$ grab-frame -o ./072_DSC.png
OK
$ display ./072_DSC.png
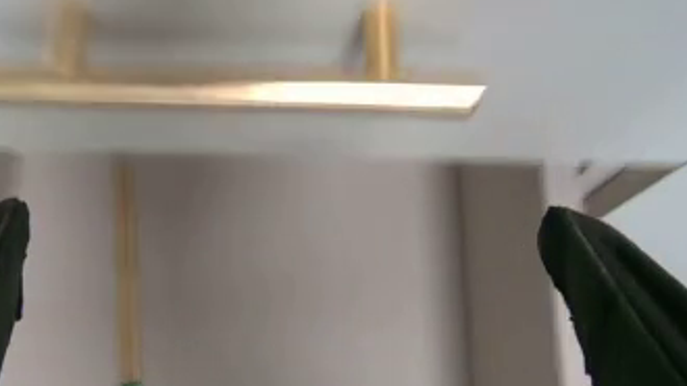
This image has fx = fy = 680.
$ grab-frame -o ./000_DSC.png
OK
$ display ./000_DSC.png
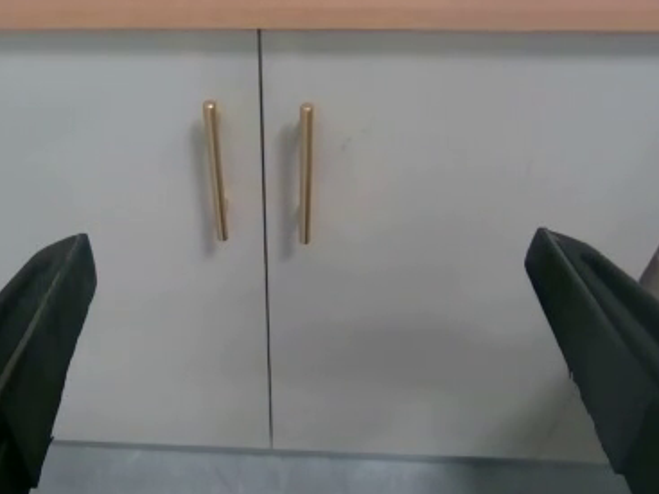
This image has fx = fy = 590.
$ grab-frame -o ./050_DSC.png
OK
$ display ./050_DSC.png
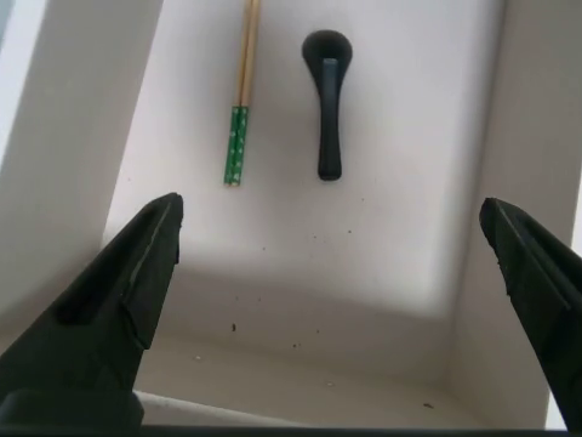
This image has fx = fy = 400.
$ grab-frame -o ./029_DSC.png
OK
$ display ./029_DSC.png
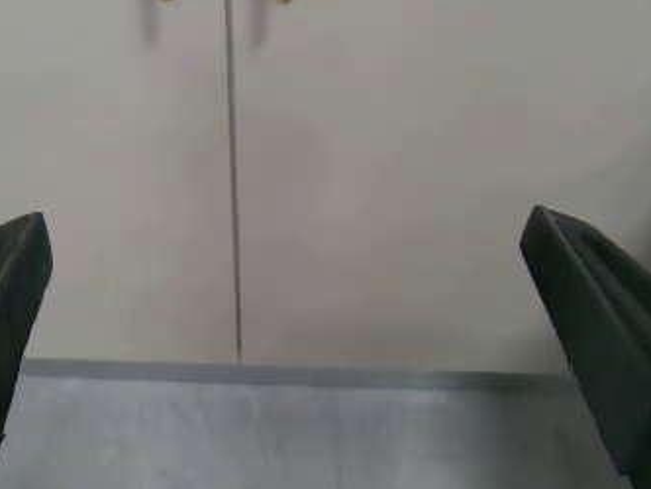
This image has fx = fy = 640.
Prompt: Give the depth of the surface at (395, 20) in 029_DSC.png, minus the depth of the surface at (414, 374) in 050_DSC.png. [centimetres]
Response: 17 cm

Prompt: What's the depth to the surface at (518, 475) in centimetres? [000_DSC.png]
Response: Approximately 108 cm

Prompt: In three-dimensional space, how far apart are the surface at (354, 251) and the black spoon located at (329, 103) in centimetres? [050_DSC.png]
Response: Approximately 14 cm

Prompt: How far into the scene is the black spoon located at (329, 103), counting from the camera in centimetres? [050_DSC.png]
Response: Approximately 36 cm

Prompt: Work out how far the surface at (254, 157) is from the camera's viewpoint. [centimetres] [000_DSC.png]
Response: Approximately 57 cm

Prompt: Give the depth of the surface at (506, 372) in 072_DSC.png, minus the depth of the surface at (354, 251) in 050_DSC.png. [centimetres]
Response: 7 cm

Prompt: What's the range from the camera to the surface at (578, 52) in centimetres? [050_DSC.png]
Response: Approximately 26 cm

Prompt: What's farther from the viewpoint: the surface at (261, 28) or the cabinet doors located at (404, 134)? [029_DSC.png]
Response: The cabinet doors located at (404, 134)

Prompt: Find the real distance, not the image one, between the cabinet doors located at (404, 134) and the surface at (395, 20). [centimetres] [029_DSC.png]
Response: Approximately 11 cm

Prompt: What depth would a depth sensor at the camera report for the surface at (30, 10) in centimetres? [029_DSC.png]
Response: Approximately 49 cm

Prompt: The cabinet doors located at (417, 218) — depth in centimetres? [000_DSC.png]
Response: Approximately 63 cm

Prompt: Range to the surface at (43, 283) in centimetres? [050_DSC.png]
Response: Approximately 28 cm

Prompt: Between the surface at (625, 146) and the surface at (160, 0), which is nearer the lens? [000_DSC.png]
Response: The surface at (160, 0)

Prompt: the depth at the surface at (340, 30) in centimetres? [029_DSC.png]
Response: Approximately 52 cm

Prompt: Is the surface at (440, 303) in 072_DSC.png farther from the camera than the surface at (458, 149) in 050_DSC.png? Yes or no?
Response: Yes

